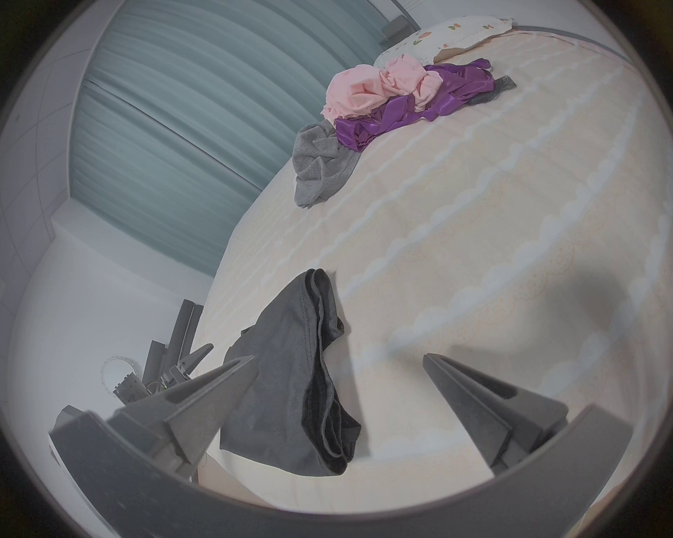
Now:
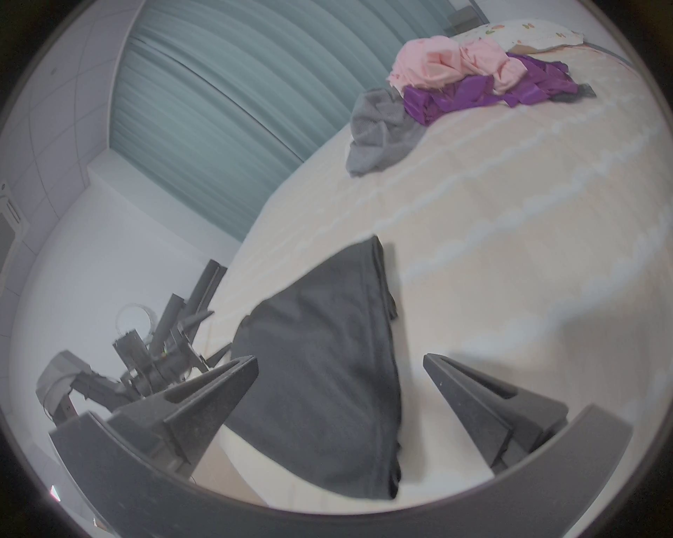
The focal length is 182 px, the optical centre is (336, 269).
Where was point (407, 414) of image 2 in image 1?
[360, 400]
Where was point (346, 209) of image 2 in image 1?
[299, 240]
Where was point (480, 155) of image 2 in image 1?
[399, 176]
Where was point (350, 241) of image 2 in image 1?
[304, 269]
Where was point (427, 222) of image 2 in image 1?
[358, 246]
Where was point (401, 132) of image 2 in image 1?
[338, 163]
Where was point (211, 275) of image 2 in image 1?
[187, 316]
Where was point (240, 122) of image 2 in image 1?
[196, 158]
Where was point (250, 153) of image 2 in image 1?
[209, 189]
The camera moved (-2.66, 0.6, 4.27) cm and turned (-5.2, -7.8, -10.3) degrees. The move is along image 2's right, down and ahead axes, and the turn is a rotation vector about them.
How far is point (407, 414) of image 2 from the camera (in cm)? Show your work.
Same point in image 1: (360, 400)
Lens distortion: too large to triangulate
Depth by eye ≈ 9.3 cm
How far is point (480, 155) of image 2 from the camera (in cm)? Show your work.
Same point in image 1: (399, 176)
Lens distortion: too large to triangulate
Depth by eye ≈ 14.7 cm
